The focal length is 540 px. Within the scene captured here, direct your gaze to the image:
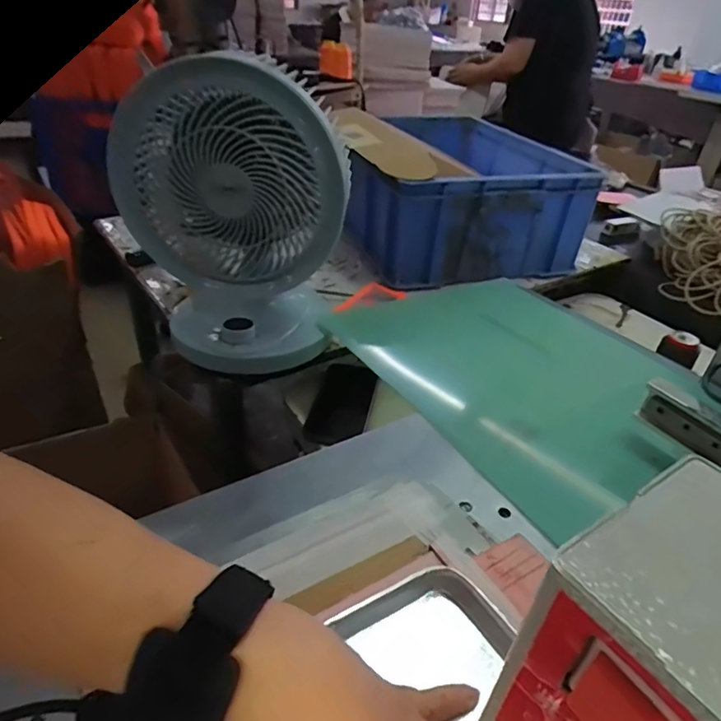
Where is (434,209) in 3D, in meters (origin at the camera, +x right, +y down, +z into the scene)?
(0.103, -0.209, 0.745)

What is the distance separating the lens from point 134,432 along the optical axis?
0.816 m

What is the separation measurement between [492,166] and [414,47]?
2.028 feet

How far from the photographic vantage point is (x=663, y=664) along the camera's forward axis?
0.081 m

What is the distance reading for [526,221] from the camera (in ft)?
2.636

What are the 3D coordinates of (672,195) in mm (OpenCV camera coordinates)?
(627, -332, 1084)

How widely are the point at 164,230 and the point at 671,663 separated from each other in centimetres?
59.6

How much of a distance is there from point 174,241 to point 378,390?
29.8 cm

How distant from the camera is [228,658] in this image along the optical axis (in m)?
0.192

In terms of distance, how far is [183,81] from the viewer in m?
0.521

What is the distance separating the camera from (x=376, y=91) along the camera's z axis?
146.7 cm

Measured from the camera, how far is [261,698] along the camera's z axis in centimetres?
19.2

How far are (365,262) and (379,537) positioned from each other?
579mm

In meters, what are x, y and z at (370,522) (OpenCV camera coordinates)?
(0.007, 0.117, 0.390)

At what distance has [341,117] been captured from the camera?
91.7 centimetres

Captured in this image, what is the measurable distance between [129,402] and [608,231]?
3.665ft

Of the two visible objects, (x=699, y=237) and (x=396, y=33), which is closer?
(x=699, y=237)

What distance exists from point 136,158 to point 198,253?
128 millimetres

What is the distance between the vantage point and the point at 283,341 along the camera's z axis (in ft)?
2.016

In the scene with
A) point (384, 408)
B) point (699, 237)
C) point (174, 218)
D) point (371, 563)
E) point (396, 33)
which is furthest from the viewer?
point (396, 33)

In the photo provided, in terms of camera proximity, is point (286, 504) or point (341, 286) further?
point (341, 286)

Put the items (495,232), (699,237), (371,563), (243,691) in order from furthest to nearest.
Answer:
(699,237) > (495,232) > (371,563) > (243,691)

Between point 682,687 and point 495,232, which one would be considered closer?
point 682,687
